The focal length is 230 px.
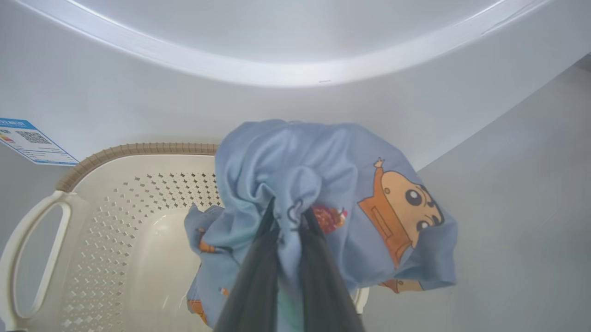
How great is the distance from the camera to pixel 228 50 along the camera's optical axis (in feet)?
0.603

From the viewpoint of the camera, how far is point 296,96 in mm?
214

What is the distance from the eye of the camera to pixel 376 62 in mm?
192

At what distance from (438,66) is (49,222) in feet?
1.205

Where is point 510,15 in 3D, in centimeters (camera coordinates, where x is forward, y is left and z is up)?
(15.2, -15.5, 10.5)

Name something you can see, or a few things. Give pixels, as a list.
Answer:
- bear-print garment (341, 184)

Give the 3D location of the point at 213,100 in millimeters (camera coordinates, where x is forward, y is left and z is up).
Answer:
(214, 77, 57)

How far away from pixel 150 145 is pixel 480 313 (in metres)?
0.557

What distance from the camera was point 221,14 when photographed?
0.526 feet

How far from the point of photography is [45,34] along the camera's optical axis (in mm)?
142

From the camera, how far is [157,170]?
26.1cm

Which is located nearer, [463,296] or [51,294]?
[51,294]

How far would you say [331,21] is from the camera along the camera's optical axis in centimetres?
16.9

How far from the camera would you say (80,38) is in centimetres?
14.9

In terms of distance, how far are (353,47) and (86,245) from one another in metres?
0.324

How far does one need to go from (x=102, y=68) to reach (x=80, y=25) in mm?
33

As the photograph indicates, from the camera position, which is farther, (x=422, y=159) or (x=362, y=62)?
(x=422, y=159)

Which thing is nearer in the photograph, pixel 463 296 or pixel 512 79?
pixel 512 79
